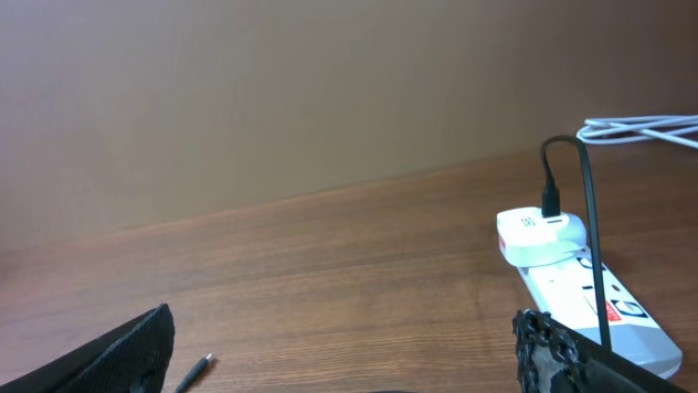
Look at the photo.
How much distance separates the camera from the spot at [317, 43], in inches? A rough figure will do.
21in
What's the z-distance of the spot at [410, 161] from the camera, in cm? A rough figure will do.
62cm
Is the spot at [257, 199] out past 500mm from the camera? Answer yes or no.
yes
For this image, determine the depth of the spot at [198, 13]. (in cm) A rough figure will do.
53cm
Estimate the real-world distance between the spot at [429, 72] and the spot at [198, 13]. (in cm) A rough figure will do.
36cm
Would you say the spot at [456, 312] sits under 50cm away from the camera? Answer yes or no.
yes
